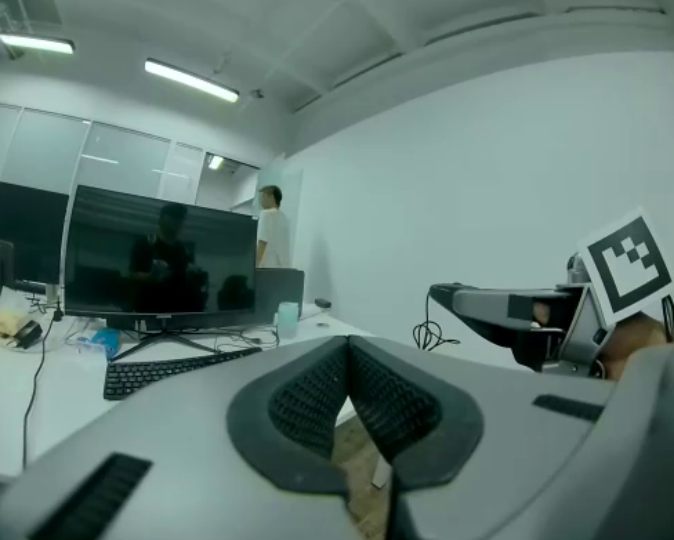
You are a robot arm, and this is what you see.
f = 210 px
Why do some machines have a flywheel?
A flywheel stores rotational energy and helps keep the machine's speed steady.

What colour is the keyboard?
Black

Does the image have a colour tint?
Yes, the whole image has a slightly greenish, cool tint.

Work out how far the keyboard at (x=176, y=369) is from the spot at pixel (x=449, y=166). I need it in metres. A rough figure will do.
2.0 m

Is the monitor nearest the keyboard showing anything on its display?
No, its screen is dark

